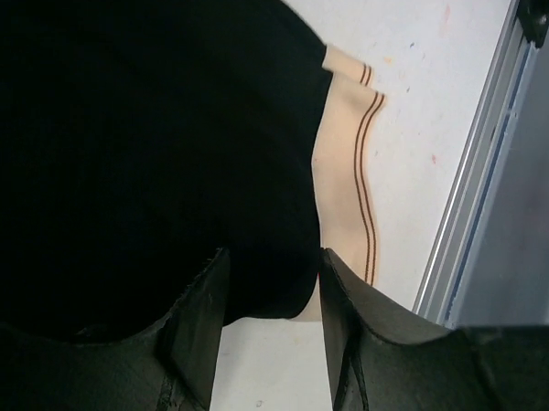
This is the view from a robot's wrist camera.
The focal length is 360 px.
Are my finger tips less than 2.5 inches off from the waistband at [349, 183]? no
